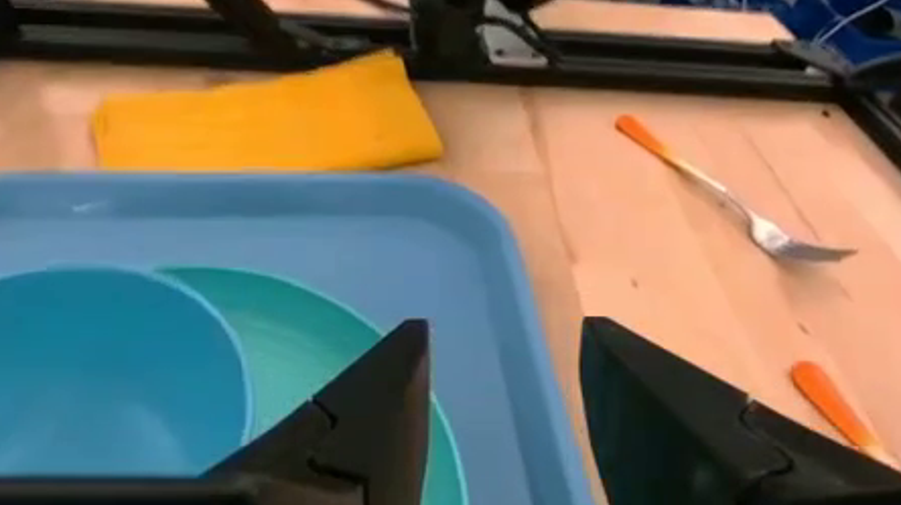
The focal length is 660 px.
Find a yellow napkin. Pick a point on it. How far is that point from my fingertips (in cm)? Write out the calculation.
Where the fingertips would meet: at (504, 342), depth ≈ 10.9 cm
Yellow napkin: at (335, 116), depth ≈ 48.3 cm
Ahead = object depth - fingertip depth = 48.3 - 10.9 = 37.4 cm
Right of the fingertips ≈ -8.8 cm
Down from the fingertips ≈ -10.2 cm
Distance = √(ahead² + right² + down²) = √(37.4² + (-8.8)² + (-10.2)²) = 39.8 cm
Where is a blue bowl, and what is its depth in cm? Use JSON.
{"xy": [63, 372], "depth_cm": 26.1}
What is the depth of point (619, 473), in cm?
8.7
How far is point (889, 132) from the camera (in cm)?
54.1
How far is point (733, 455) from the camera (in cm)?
6.2
